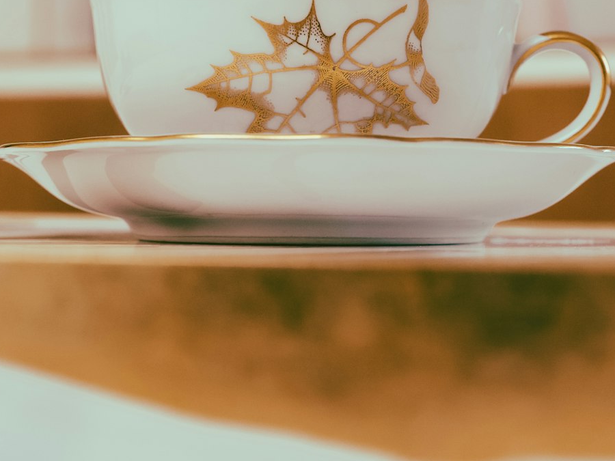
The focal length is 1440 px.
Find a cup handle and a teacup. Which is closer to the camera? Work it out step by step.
Cup handle: at (594, 71), depth ≈ 36.3 cm
Teacup: at (317, 57), depth ≈ 31.7 cm
Compare the depths: 31.7 < 36.3
Closer: teacup
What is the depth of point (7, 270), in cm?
26.4
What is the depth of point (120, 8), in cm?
33.3
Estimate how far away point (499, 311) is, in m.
0.249
